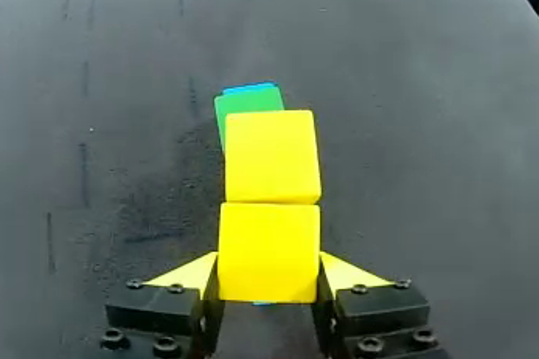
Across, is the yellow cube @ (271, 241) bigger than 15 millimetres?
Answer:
Yep
